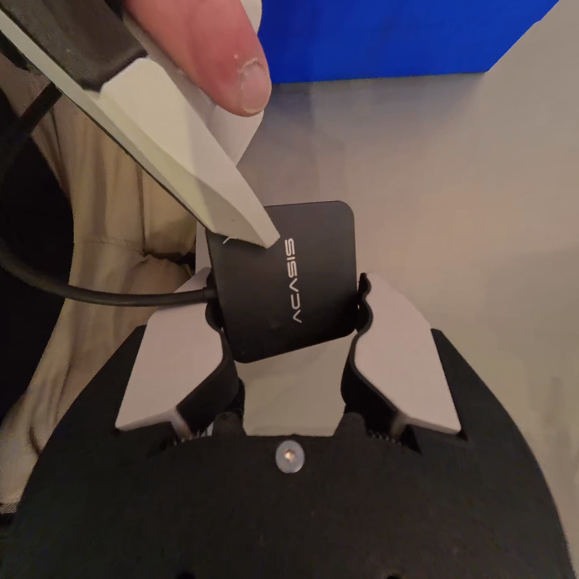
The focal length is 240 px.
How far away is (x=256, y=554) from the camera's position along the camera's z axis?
0.124 ft

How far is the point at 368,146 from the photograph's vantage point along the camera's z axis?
0.836ft

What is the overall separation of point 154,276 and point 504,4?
0.407 m

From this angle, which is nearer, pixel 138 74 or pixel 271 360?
pixel 138 74

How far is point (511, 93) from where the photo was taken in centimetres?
26.9

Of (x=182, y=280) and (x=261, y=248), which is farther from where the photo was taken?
(x=182, y=280)

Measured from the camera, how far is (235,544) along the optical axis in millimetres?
39

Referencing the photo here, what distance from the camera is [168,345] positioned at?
0.257ft

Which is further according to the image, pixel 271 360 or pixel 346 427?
pixel 271 360

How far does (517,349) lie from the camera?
23.3 centimetres

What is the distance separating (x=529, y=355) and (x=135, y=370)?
32.0 centimetres

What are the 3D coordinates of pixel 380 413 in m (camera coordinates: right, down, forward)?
(0.024, 0.033, 0.065)

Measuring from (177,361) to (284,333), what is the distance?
0.141 feet

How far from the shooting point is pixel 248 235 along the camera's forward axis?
0.269 ft

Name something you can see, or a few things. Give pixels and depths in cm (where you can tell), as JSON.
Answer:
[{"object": "grey table", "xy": [438, 188], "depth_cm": 25.2}, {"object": "blue bin", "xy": [376, 37], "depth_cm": 21.8}, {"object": "black cable", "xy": [125, 296]}, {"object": "black HDMI switch", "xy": [282, 282], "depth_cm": 9.8}]

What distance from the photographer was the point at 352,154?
0.830 feet

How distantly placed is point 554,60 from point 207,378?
479 mm

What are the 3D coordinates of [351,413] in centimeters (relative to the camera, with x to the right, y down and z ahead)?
(1.5, 3.1, 6.0)
